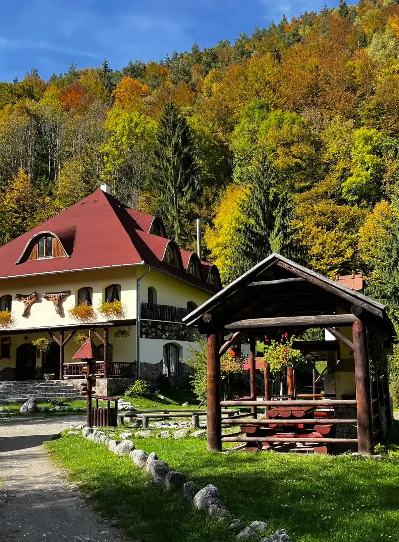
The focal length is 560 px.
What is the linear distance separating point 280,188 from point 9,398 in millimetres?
22355

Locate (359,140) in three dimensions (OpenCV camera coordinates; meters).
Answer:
(12.03, -9.84, 42.25)

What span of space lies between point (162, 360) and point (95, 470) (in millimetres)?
22034

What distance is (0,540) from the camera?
5955 mm

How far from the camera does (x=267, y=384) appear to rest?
46.9ft

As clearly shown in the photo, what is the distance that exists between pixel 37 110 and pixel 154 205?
2140 centimetres

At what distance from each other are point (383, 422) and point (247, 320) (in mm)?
4966

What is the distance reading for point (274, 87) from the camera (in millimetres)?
55641

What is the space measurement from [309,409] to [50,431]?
7.82 m

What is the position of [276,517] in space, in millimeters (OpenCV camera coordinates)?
(823, 2627, 5961)

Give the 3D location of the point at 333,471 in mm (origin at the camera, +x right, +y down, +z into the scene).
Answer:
(2072, 3102, 8687)

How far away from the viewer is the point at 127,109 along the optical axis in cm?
6205

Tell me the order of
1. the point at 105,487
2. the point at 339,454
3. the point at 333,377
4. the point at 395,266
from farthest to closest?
the point at 395,266 > the point at 333,377 > the point at 339,454 > the point at 105,487

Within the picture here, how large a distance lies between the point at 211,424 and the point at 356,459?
289cm

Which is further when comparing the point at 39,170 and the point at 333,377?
the point at 39,170

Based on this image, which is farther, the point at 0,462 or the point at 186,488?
the point at 0,462

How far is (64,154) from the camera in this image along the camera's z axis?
195 ft

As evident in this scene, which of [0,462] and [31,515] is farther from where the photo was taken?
[0,462]

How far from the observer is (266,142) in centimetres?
4515

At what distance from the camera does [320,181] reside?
41.8 m

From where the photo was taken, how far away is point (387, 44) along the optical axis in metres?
54.4

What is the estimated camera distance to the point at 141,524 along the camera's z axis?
6.21 metres

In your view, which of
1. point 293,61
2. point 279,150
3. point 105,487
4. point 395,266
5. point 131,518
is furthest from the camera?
point 293,61
